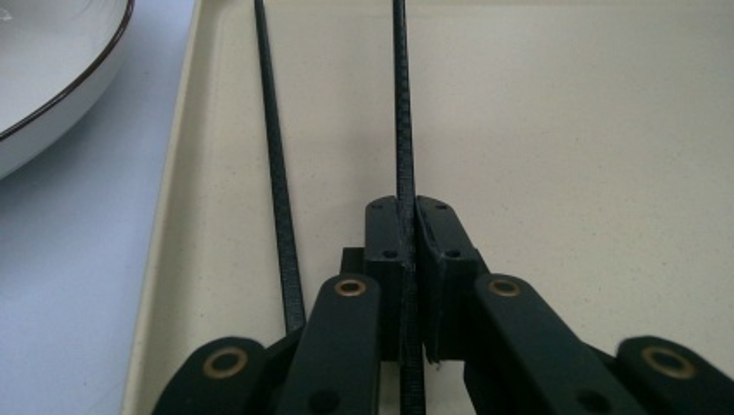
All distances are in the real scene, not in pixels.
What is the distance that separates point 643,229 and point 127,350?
0.16 m

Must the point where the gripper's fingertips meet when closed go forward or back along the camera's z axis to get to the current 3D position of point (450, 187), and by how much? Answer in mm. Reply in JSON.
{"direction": "forward", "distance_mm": 18}

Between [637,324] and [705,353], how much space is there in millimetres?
18

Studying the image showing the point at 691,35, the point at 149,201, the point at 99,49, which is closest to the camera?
the point at 149,201

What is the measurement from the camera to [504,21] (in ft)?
0.65

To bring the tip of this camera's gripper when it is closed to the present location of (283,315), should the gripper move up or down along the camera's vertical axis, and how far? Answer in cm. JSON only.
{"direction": "down", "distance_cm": 2.2}

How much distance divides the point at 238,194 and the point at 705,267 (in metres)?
0.15

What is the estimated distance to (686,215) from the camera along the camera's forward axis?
0.439 feet

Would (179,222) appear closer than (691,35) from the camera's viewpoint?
Yes

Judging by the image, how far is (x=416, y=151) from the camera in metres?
0.14

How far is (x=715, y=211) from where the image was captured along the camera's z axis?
13.6cm

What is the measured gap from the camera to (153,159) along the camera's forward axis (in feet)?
0.43

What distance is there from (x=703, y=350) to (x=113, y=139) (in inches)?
7.85

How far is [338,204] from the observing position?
0.406 ft

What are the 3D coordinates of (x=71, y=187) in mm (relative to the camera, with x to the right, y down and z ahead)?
(-96, -7, 121)

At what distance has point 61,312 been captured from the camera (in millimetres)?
99

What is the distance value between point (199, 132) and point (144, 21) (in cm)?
8.6

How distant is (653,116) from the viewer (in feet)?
0.54

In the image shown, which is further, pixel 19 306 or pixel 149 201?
pixel 149 201

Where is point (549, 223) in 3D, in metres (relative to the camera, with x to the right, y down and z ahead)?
(0.062, 0.005, 0.127)

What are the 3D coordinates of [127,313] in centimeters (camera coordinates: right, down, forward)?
(-6.5, 2.9, 10.1)

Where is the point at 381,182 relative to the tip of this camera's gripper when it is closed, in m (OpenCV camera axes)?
(-0.005, -0.016, 0.017)

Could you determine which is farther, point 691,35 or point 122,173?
point 691,35

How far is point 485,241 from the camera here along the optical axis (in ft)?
0.40

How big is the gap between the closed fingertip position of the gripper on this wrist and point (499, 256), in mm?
33

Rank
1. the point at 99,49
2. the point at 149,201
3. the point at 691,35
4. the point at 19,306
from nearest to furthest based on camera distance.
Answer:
the point at 19,306
the point at 149,201
the point at 99,49
the point at 691,35
